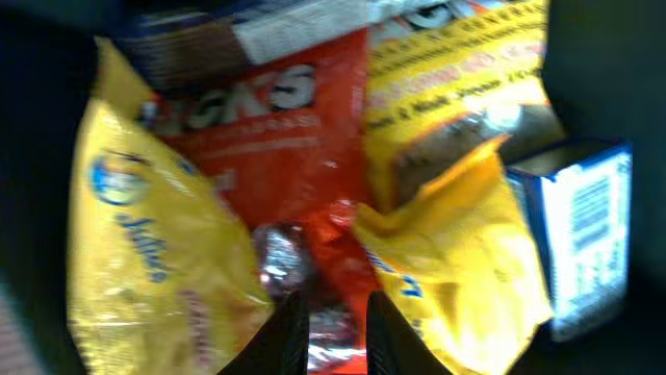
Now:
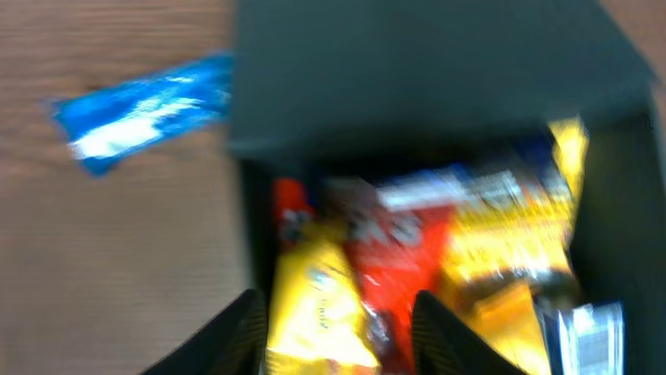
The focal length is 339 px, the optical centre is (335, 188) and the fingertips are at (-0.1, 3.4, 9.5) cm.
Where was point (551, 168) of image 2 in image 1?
out of view
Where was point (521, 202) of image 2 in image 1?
[462, 9]
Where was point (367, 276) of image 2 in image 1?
[242, 173]
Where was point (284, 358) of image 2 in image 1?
[105, 332]
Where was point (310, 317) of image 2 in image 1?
[128, 255]
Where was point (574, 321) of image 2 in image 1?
[563, 174]
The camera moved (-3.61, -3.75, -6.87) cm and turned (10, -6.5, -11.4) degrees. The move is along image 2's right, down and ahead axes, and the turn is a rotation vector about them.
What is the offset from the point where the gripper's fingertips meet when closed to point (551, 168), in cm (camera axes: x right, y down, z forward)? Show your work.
In image 1: out of view, so can't triangulate
Estimated depth ≈ 18.6 cm
Right of the camera = (x - centre x) · depth / focal length = (551 - 335) · 18.6 / 339 = 11.9 cm
Down from the camera = (y - centre y) · depth / focal length = (168 - 188) · 18.6 / 339 = -1.1 cm
Offset = (right, down, depth) - fingertips = (11.9, -1.1, 18.6) - (-0.1, 3.4, 9.5) = (12.0, -4.5, 9.1) cm
Would the fingertips close on that exact spot? no
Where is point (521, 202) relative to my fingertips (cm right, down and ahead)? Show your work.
In image 1: (462, 9)
Lens distortion: small
Corrected for the turn = (462, 9) rotated by (-10, 6.5, 11.4) degrees = (525, 102)
Disparity in y = 102 - 202 = -100 px
Pixels from centre = 102 - 188 = -86 px
Depth = (focal length · move down - pixels from centre · move ahead) / disparity = (339 · (-3.75) - (-86) · (-6.87)) / (-100) = (-1271.25 - 590.82) / (-100) = -1862.07 / (-100) = 18.6 cm
Right of the camera = (x - centre x) · depth / focal length = (521 - 335) · 18.6 / 339 = 10.2 cm
Down from the camera = (y - centre y) · depth / focal length = (202 - 188) · 18.6 / 339 = 0.8 cm
Offset = (right, down, depth) - fingertips = (10.2, 0.8, 18.6) - (-0.1, 3.4, 9.5) = (10.3, -2.6, 9.1) cm
Would the fingertips close on that exact spot? no
